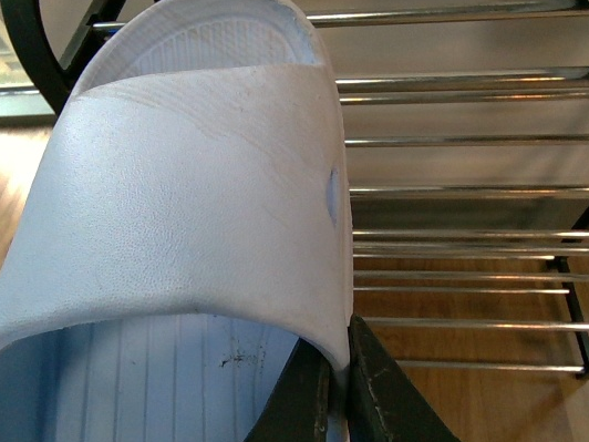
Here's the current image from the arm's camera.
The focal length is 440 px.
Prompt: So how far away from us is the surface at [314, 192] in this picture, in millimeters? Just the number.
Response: 98

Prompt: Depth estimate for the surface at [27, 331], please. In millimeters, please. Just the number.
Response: 76

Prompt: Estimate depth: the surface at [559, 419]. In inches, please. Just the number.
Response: 21.8

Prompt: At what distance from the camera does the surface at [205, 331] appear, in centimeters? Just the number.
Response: 14.0

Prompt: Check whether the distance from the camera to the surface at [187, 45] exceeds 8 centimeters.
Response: Yep.

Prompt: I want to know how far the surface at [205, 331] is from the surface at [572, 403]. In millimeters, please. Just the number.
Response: 613

